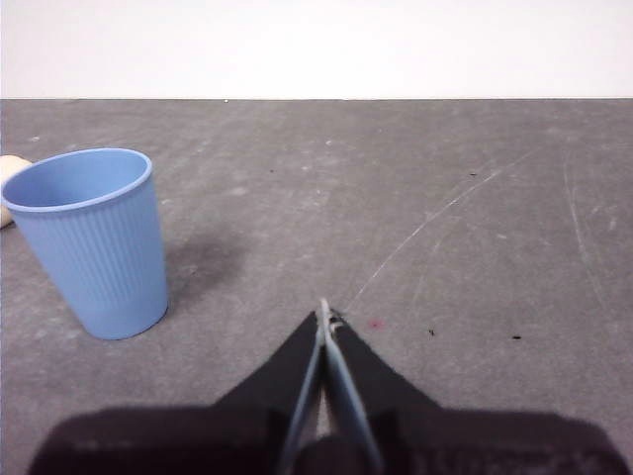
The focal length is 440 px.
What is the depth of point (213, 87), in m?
0.733
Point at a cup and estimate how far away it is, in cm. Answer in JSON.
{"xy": [92, 240], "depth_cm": 24.3}
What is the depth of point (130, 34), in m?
0.697
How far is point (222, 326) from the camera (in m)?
0.299
